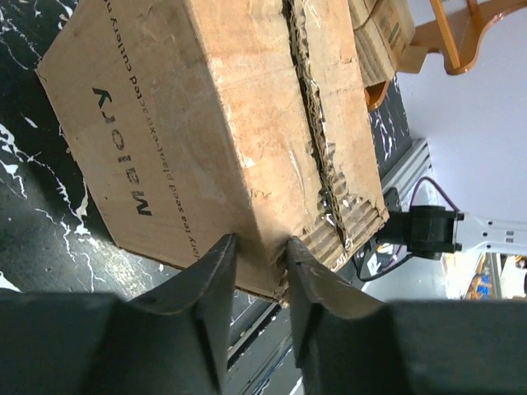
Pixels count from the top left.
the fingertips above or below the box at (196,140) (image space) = below
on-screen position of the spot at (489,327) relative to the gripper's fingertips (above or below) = below
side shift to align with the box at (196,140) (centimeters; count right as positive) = -3
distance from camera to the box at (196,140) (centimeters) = 14
